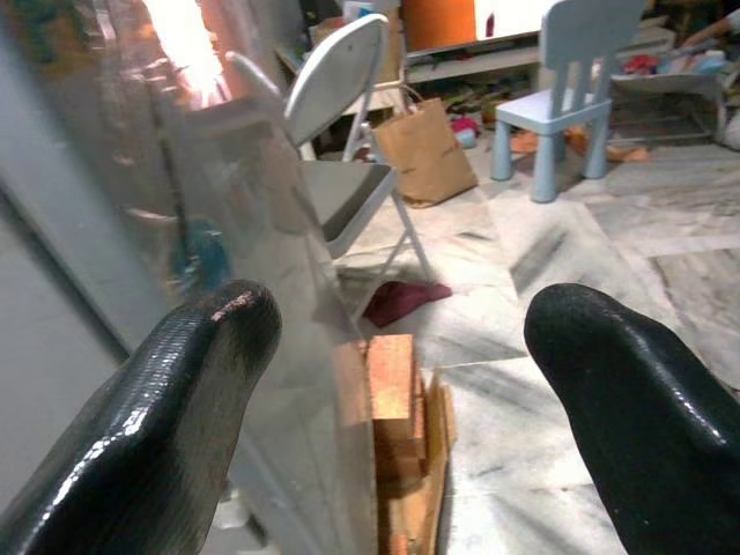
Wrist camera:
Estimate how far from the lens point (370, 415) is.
~79.6 cm
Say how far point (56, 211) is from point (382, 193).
~91.4 cm
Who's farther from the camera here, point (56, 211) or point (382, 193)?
point (382, 193)
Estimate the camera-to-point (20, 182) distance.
~17.5 cm
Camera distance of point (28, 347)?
~22.5 cm
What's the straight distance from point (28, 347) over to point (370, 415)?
~62.5 cm
